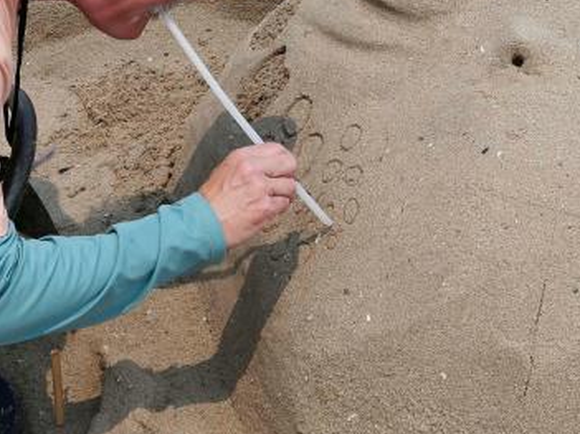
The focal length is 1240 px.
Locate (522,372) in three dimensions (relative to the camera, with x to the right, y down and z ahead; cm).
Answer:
(35, 23, 192)

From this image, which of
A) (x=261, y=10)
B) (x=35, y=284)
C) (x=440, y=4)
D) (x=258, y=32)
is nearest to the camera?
(x=35, y=284)

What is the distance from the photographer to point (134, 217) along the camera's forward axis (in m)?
2.61

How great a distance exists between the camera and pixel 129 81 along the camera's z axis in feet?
9.96

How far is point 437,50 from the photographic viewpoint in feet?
6.94

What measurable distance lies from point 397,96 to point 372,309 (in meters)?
0.37

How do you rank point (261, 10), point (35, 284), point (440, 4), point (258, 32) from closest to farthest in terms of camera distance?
point (35, 284), point (440, 4), point (258, 32), point (261, 10)

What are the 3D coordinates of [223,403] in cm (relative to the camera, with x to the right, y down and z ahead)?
(-12, 33, 221)

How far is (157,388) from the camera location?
7.37 ft

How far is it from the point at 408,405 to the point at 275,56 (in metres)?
0.75

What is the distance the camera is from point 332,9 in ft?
7.44

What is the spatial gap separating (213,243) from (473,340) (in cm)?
43

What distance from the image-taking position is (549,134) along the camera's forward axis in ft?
6.44

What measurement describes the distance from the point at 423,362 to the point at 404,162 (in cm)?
32

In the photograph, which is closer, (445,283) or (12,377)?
(445,283)

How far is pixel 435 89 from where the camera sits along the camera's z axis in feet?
6.78

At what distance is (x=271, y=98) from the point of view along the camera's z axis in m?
2.31

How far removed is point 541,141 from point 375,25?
396mm

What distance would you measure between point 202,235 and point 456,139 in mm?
453

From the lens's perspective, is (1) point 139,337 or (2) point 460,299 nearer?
(2) point 460,299

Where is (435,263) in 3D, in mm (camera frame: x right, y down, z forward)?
(225, 71, 1948)

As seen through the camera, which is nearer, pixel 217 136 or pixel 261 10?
pixel 217 136

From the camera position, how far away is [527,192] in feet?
6.35
